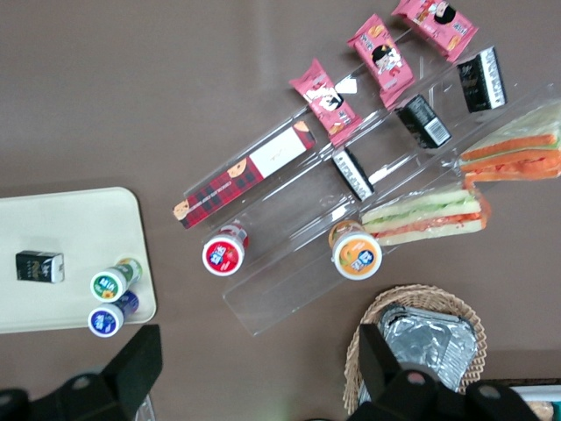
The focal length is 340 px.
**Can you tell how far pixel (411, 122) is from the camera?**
approx. 45.8 cm

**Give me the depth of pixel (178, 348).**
approx. 66.9 cm

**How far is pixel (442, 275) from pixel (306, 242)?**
approx. 26.2 cm

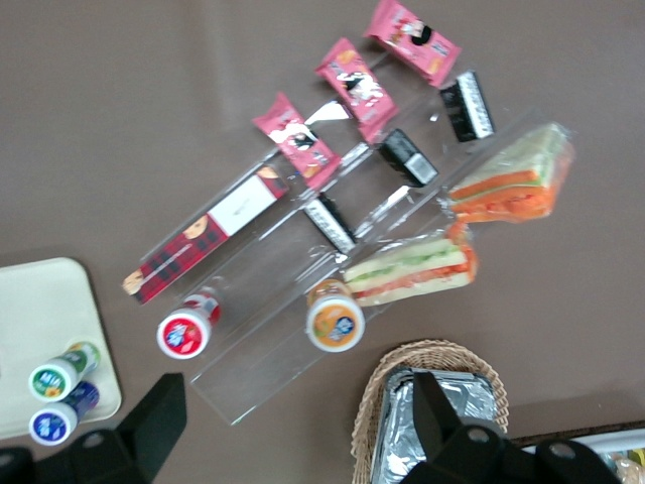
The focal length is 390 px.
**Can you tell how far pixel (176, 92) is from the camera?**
approx. 55.3 cm

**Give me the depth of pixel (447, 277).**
approx. 35.7 cm

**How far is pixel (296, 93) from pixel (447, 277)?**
approx. 35.7 cm

